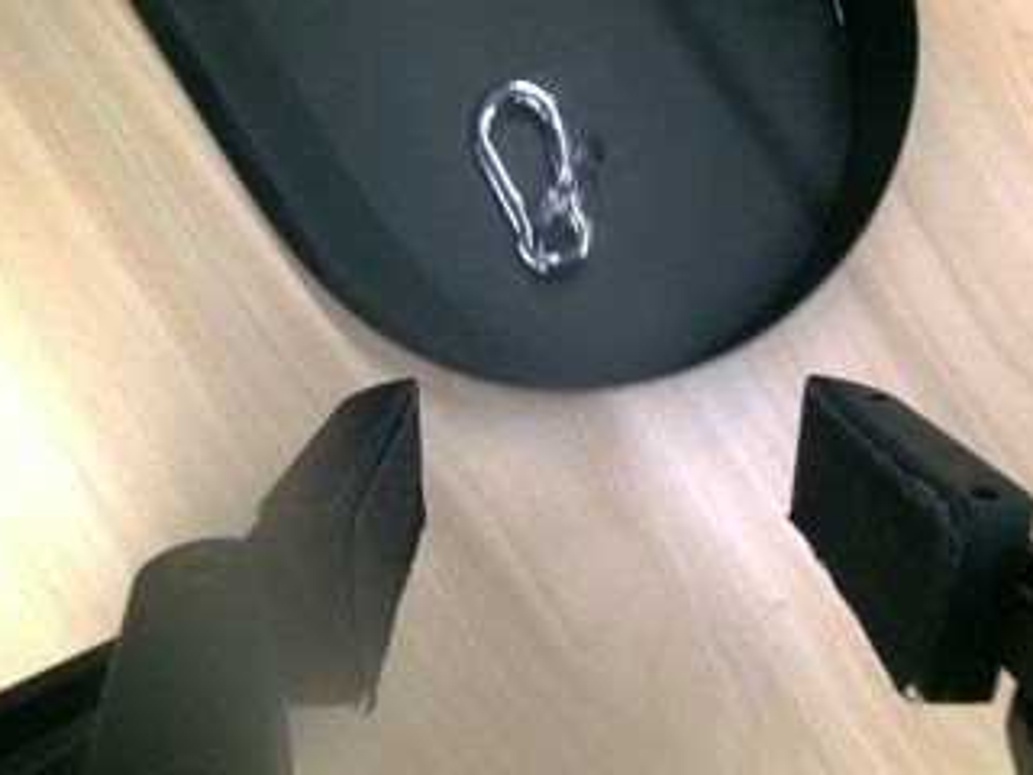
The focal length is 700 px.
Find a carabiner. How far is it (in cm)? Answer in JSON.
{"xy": [560, 224], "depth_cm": 18.1}
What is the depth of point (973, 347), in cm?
19.0
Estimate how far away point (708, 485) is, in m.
0.184
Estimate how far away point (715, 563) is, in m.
0.184
